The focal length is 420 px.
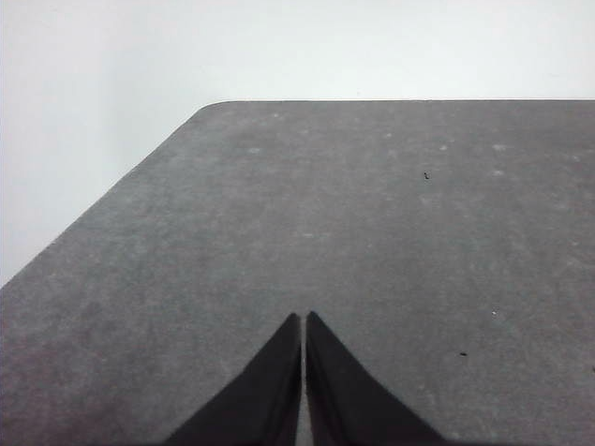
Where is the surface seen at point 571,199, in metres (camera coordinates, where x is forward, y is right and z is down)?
(0.404, 0.261, -0.023)

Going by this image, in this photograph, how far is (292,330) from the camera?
0.359 ft

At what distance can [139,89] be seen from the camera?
732 mm

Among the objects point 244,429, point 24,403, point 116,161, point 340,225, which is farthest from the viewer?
point 116,161

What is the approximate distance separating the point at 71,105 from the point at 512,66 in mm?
729

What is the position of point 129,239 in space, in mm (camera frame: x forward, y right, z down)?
(385, -150, 15)

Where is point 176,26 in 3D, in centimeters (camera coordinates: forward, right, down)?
(67.6, -19.0, -30.9)

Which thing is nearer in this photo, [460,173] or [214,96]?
[460,173]

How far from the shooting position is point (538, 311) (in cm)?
28.5

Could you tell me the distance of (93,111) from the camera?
76.0 cm

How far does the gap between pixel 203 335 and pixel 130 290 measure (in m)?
0.080

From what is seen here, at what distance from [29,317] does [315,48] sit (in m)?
0.538

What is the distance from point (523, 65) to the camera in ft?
2.086

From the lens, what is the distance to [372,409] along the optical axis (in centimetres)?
7.4

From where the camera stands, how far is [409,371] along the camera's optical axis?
0.250 meters

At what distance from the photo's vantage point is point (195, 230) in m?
0.391

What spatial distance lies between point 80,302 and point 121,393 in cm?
9.9

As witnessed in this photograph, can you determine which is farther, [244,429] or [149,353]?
[149,353]

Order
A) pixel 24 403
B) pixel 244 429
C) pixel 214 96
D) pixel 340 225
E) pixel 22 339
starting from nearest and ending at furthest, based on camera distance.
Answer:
pixel 244 429 < pixel 24 403 < pixel 22 339 < pixel 340 225 < pixel 214 96

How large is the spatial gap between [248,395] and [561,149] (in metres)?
0.540

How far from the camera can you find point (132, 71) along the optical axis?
71.9 centimetres

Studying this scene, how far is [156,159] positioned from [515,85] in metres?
0.540
